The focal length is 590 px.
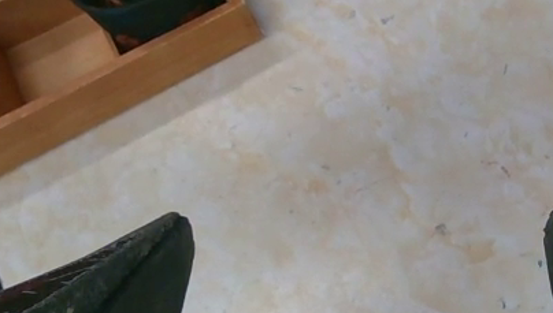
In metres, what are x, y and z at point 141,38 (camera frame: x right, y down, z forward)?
(-0.083, -0.075, 0.394)

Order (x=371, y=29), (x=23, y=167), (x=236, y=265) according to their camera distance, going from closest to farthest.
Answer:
1. (x=236, y=265)
2. (x=371, y=29)
3. (x=23, y=167)

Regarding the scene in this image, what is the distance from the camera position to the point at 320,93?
411mm

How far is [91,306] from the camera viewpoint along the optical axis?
0.102 meters

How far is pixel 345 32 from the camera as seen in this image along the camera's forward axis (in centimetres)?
42.1

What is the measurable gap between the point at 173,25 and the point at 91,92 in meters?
0.068

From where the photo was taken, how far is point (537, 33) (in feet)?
1.271

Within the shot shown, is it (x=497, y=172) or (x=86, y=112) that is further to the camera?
(x=86, y=112)

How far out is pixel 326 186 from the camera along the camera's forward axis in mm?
391

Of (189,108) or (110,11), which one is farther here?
(189,108)

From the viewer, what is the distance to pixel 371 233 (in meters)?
0.376

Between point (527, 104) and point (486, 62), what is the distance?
0.135 ft

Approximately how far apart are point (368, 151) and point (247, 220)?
92mm

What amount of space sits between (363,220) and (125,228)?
0.158m

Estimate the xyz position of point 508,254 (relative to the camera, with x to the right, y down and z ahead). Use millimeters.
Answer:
(144, 62, 351)

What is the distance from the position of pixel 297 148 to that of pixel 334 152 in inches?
1.00

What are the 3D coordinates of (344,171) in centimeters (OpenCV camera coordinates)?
(4.6, 1.0, 39.1)

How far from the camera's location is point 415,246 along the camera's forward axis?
0.366 metres

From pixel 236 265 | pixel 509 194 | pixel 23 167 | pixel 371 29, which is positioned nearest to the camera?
pixel 509 194

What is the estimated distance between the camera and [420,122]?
0.389 metres

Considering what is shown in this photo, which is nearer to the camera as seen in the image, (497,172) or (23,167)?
(497,172)

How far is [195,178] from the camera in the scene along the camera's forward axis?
1.359ft

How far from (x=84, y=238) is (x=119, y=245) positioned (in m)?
0.311
